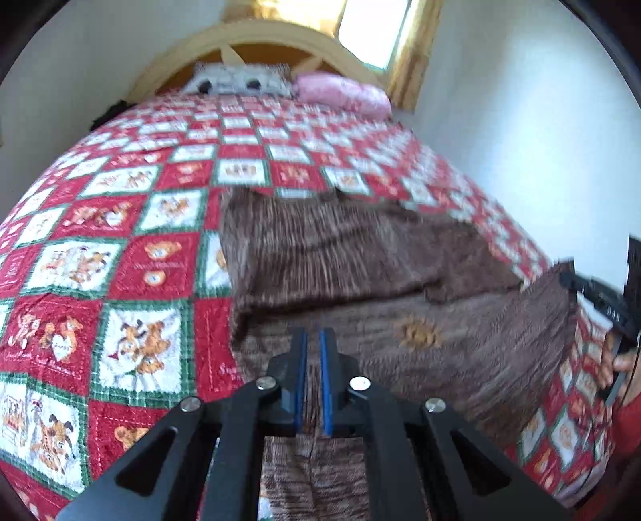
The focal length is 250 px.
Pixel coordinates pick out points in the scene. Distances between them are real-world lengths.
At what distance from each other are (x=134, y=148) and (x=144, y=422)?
550 mm

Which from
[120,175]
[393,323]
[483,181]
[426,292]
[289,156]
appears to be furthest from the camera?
[483,181]

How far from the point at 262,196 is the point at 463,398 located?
306mm

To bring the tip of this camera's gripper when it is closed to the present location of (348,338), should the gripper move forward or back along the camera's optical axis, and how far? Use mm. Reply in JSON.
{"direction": "forward", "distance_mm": 69}

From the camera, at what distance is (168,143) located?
41.2cm

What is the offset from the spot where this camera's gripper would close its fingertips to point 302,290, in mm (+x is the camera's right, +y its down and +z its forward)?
(-9, -20, 84)

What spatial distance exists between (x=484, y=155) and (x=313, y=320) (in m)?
2.08

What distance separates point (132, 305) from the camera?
17.2 cm

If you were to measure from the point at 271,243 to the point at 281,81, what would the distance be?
134.1cm

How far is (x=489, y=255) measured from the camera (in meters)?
0.34

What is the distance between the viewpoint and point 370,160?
1.819 feet

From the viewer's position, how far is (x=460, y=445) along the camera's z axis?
4.5 cm

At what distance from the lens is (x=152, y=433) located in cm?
4.6

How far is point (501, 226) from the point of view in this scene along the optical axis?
544 mm

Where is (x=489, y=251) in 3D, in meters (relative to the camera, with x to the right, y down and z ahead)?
(0.309, -0.039, 0.347)

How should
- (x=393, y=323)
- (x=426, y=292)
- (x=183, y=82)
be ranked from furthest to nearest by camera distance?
(x=183, y=82) → (x=426, y=292) → (x=393, y=323)

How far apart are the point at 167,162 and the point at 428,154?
3.195 ft

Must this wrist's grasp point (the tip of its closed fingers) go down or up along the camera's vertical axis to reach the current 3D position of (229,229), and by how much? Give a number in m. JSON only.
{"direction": "up", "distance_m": 0.079}

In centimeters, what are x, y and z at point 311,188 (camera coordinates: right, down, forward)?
(-0.2, -13.2, 36.5)

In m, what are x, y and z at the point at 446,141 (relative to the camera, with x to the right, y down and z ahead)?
(1.214, -1.201, 1.746)

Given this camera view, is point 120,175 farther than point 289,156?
No

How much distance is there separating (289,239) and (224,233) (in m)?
0.07

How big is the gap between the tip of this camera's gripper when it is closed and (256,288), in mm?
88

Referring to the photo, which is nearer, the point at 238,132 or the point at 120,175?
the point at 120,175

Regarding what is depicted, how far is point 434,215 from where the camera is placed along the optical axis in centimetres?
39.0

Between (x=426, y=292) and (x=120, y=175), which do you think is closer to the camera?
(x=426, y=292)

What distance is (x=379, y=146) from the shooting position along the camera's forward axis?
69.5 cm
